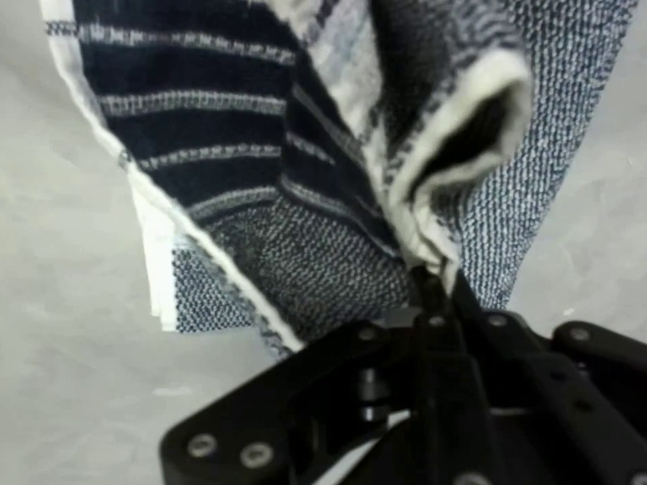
> Which is farther away in this picture, point (105, 184) or point (255, 449)?
Of point (105, 184) and point (255, 449), the one farther from the camera is point (105, 184).
> Estimate the camera's range to point (79, 405). [millimeters] Roughly is fine.
The distance from the camera to point (79, 405) is 320 mm.
> Point (469, 39) or point (25, 438), farther from camera?
Between point (25, 438) and point (469, 39), the one that lies farther from the camera is point (25, 438).
